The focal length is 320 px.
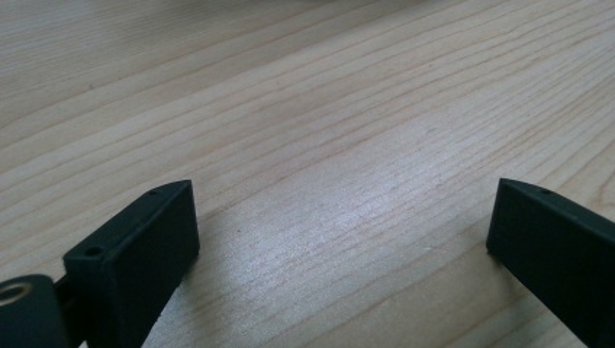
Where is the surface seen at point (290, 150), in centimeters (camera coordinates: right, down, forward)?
(-0.8, -1.2, 15.2)

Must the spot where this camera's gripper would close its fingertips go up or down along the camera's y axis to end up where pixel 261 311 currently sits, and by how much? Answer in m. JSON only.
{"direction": "down", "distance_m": 0.044}

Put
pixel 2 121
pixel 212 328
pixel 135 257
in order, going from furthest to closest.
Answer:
pixel 2 121 → pixel 212 328 → pixel 135 257

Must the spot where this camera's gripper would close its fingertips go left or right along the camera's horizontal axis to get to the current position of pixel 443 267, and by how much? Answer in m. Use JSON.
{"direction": "right", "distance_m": 0.045}

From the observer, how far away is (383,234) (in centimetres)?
13.2

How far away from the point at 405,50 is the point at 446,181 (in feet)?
0.284

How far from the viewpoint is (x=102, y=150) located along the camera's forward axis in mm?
156

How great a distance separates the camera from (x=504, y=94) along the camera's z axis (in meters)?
0.166

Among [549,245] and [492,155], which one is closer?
[549,245]

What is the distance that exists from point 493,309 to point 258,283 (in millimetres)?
90

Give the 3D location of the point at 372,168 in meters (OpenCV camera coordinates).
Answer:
(0.030, -0.003, 0.146)

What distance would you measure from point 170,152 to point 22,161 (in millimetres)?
74

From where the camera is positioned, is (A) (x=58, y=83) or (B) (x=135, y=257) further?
(A) (x=58, y=83)

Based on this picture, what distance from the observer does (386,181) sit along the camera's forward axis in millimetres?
143

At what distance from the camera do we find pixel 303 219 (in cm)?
13.6

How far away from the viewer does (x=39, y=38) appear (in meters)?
0.201

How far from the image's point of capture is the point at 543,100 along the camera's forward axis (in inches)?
6.42

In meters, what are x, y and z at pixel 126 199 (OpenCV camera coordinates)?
(-0.083, 0.011, 0.144)

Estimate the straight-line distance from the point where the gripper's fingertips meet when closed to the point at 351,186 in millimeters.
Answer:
31

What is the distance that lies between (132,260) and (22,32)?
9.07 inches

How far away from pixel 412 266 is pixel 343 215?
0.034 metres

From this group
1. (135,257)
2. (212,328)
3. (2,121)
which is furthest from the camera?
(2,121)

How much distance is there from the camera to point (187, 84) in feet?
0.576

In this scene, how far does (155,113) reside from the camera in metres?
0.166

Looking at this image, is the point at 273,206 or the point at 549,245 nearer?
the point at 549,245

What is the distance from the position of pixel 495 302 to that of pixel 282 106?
129 mm

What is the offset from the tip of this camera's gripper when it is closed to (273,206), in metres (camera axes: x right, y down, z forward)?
(-0.025, 0.007, 0.025)
